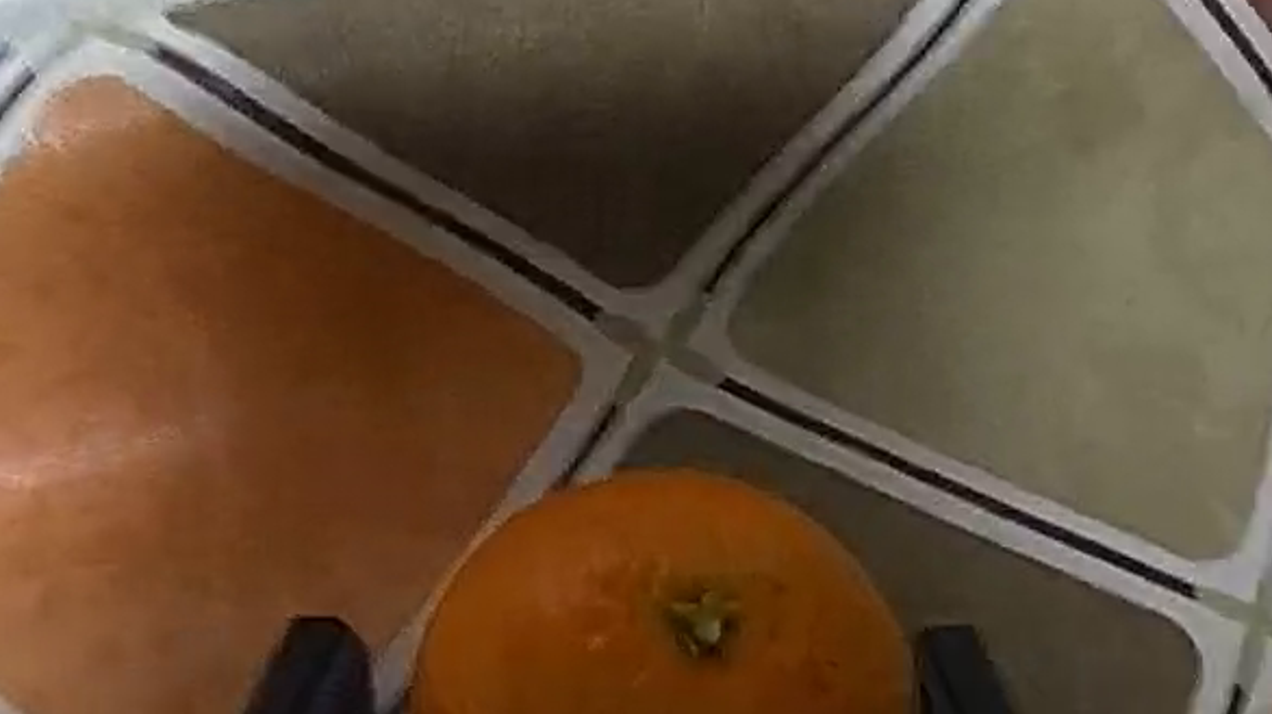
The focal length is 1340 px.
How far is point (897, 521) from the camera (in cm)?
14.1
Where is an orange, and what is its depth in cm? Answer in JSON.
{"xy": [665, 712], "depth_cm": 9.4}
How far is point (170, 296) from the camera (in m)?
0.131
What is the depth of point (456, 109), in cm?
13.5
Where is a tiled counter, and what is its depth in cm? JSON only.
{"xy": [192, 365], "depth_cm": 13.5}
